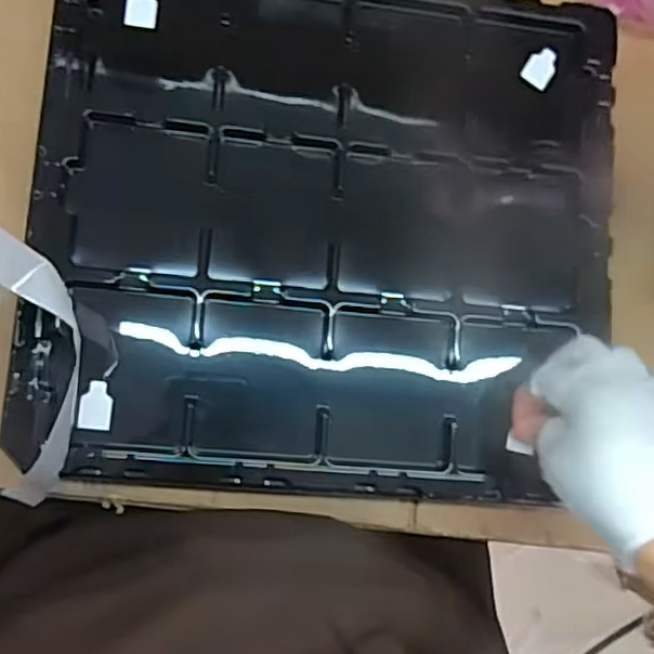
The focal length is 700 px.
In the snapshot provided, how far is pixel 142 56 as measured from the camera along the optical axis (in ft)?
1.421

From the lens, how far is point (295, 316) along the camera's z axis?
43.9 centimetres

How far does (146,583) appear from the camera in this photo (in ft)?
1.185

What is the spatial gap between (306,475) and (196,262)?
14.7 centimetres

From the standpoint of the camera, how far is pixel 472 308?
456 mm

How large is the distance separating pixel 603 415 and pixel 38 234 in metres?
0.338

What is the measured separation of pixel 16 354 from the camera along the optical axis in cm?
40.3

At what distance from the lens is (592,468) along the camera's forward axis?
0.384 metres

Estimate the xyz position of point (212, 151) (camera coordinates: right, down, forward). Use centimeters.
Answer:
(-7.4, -11.2, 43.5)

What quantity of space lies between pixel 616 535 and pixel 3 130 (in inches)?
17.40

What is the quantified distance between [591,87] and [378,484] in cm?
30.5

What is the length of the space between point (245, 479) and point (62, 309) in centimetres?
15.8

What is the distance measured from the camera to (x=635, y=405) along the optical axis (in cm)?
39.5

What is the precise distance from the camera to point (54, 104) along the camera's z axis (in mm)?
420

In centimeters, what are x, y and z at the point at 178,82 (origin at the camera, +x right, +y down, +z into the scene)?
(-9.6, -15.5, 43.3)

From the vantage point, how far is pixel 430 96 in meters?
0.474

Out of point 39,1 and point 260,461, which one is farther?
point 39,1

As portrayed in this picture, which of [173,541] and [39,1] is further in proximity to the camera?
[39,1]

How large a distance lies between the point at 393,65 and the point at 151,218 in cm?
19.1

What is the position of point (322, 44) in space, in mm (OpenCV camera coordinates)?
(-5, -185, 454)
